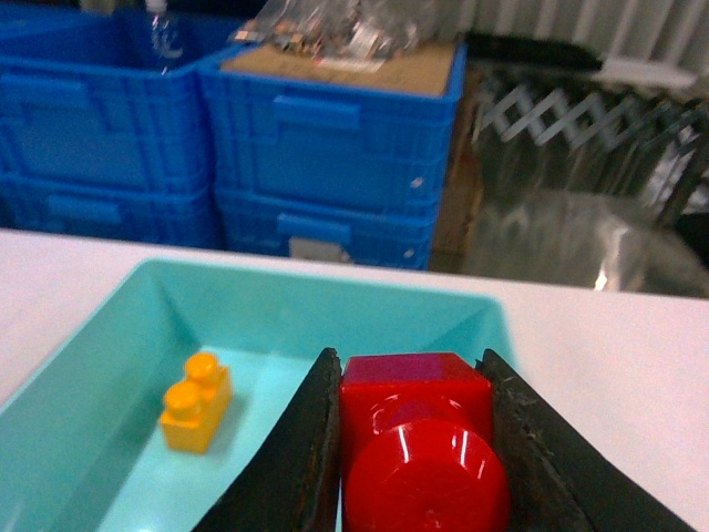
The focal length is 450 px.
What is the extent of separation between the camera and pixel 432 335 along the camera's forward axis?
1.308ft

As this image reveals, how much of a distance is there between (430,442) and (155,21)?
36.45 inches

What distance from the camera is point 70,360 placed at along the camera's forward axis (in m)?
0.304

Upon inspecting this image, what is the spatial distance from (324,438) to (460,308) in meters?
0.322

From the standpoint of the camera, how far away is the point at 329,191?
59.5 centimetres

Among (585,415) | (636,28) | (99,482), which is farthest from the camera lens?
(636,28)

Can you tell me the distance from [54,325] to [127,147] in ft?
0.785

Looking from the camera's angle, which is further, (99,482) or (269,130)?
(269,130)

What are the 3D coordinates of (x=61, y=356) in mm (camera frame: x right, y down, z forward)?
(-197, 53, 295)

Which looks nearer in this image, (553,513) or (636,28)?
(553,513)

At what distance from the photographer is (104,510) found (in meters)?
0.311

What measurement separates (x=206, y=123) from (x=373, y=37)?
0.966ft

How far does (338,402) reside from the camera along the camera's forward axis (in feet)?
0.276

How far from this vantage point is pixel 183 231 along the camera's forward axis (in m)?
0.631

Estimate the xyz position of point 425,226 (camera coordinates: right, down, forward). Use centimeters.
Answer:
(8.8, -6.7, 59.3)

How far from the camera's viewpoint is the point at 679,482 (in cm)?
36.7

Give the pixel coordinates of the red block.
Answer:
(417,438)

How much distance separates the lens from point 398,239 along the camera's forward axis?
1.999 ft

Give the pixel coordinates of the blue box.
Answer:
[100,365]
